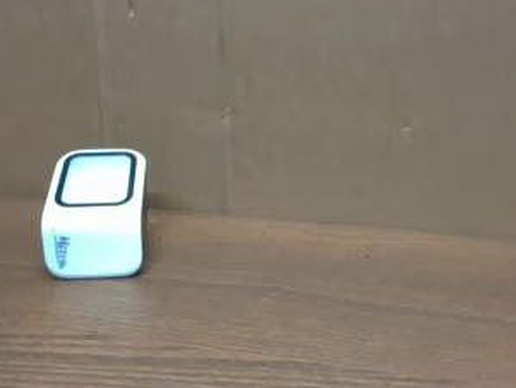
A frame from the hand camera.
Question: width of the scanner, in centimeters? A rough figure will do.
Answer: 9 cm

